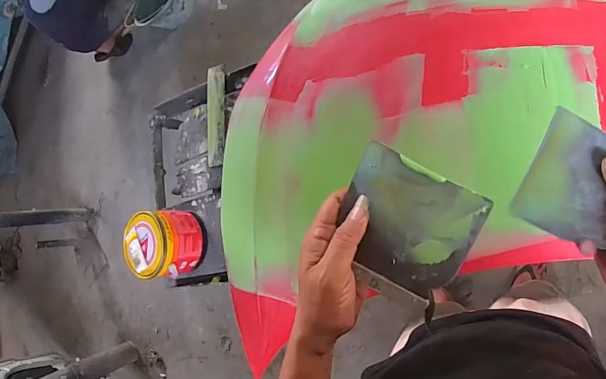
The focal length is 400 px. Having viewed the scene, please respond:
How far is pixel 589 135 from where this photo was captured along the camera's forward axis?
0.860 ft

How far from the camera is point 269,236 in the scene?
81.4 cm

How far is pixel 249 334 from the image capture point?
2.884 ft

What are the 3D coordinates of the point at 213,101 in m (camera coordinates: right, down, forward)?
(-0.232, -0.219, 0.970)

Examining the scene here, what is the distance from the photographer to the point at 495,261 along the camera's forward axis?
533 millimetres

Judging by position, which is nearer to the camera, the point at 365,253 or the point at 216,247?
the point at 365,253

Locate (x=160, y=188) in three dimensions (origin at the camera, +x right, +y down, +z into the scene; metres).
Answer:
(-0.413, -0.017, 1.100)

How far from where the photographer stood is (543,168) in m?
0.284

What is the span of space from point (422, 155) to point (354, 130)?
0.132 m

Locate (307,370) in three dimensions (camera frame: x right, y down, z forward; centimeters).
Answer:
(-0.2, 16.3, 34.5)

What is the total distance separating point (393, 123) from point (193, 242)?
53.0cm

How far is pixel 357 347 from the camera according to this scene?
1452 mm

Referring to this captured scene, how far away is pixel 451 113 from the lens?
0.633 meters

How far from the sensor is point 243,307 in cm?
88.4

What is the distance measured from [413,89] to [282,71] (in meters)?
0.268

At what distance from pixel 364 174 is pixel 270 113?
48.7 centimetres

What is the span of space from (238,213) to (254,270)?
0.124m

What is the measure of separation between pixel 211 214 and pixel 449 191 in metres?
0.760

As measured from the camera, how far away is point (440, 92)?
640mm
